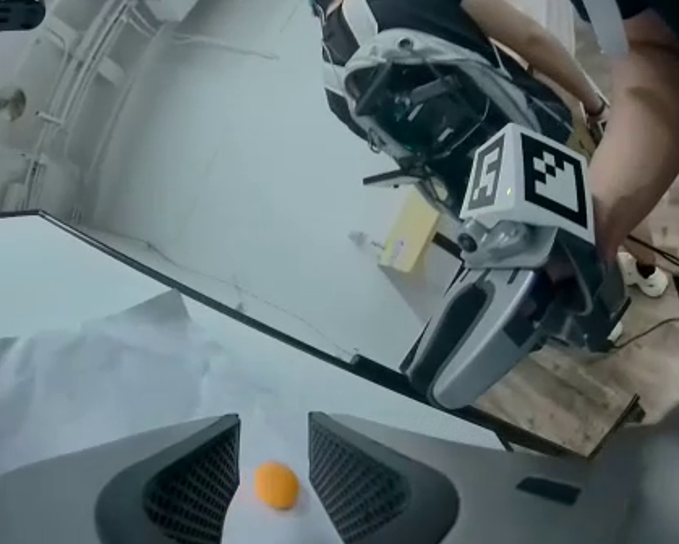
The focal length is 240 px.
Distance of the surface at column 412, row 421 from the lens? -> 0.28 m
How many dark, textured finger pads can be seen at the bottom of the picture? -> There are two dark, textured finger pads.
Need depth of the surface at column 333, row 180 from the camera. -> 1.70 m
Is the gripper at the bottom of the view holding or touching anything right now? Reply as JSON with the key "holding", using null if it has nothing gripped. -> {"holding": null}
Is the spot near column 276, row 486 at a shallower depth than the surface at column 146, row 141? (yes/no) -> yes
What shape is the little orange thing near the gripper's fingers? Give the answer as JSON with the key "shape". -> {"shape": "round"}
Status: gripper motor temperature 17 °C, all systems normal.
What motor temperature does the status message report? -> 17 °C
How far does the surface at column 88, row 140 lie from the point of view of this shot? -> 1.12 m
